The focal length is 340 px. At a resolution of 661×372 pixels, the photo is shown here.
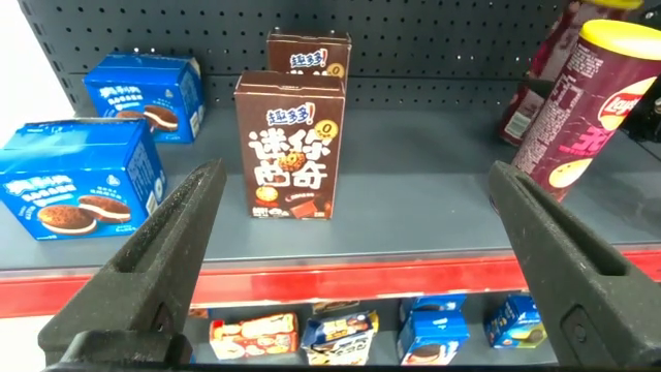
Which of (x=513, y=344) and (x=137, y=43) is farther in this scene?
(x=513, y=344)

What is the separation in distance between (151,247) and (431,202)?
367mm

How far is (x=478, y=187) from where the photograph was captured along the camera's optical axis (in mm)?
437

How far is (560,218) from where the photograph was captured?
0.314ft

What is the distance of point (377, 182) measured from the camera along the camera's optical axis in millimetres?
428

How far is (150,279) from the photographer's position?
7.4 cm

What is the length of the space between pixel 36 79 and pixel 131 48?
145 millimetres

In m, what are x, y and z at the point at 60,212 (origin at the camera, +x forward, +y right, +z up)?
(0.307, -0.248, -0.021)

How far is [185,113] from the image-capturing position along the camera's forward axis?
0.428 m

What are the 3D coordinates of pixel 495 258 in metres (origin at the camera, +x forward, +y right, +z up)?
(0.361, 0.178, -0.075)

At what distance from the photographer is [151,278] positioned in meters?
0.074

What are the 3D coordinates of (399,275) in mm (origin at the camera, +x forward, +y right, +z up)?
(350, 72, -89)

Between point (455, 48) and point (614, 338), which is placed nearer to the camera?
point (614, 338)

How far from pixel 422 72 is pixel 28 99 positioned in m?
0.585

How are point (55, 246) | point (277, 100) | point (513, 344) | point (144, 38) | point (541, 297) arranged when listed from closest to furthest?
1. point (541, 297)
2. point (277, 100)
3. point (55, 246)
4. point (144, 38)
5. point (513, 344)

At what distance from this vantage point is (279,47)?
0.363 meters

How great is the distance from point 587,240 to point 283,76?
26.1 centimetres

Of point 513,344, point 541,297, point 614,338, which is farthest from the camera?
point 513,344

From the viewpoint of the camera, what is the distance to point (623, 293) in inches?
2.87

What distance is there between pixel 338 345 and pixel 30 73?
0.593 m

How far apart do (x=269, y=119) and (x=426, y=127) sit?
31.7 cm

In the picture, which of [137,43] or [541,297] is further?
[137,43]

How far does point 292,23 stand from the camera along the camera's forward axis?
17.96 inches
